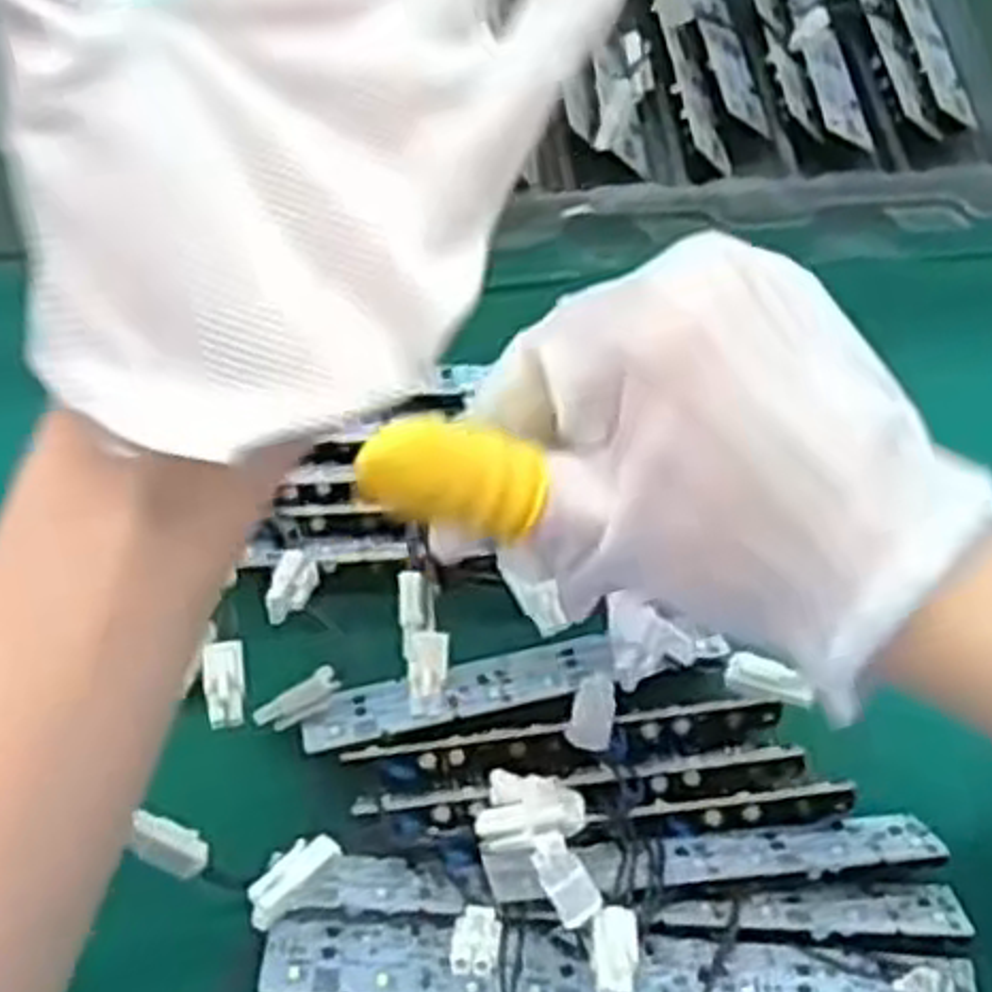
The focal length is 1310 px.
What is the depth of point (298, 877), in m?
0.31
